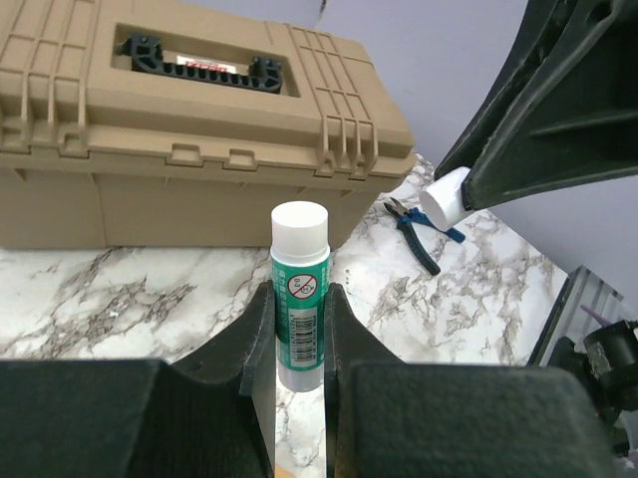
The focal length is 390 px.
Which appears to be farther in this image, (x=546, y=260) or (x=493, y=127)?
(x=546, y=260)

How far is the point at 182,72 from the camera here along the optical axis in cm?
34.9

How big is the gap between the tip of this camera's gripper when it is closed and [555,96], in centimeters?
12.4

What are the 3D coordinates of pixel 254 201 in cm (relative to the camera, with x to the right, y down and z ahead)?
(-7.5, -4.7, 43.2)

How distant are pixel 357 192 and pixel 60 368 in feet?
1.415

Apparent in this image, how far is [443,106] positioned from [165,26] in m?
0.565

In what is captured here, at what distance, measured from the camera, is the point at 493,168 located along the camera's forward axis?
150 mm

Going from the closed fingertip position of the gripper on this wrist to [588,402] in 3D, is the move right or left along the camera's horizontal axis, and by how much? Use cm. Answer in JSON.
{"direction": "right", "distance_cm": 2.9}

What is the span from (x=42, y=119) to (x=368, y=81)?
32.6 cm

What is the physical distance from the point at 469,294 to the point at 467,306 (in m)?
0.025

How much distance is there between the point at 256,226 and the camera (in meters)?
0.477

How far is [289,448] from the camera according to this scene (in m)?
0.392

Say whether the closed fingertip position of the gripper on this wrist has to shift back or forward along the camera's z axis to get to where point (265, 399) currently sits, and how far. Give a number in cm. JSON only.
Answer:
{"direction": "back", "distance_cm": 6.1}

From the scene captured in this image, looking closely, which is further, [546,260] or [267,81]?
[546,260]

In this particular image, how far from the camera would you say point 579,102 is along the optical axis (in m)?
0.154

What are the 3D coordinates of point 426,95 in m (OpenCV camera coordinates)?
(0.212, -0.304, 0.795)

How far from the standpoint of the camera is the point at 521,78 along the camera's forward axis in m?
0.164

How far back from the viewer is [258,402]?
0.078 metres

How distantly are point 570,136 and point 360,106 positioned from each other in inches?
10.98

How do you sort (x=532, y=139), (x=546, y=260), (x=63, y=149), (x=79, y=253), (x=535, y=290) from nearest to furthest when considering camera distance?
(x=532, y=139), (x=63, y=149), (x=79, y=253), (x=535, y=290), (x=546, y=260)

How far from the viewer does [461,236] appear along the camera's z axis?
26.58 inches

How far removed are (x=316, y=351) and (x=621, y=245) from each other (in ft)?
2.526

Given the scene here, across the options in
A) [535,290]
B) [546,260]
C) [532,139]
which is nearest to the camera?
[532,139]

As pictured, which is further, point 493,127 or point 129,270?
point 129,270

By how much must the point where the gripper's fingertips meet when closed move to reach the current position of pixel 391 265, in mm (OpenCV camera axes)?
(112, 14, 448)

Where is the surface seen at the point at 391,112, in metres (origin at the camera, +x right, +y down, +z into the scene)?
(0.076, -0.145, 0.428)

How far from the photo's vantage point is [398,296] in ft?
1.847
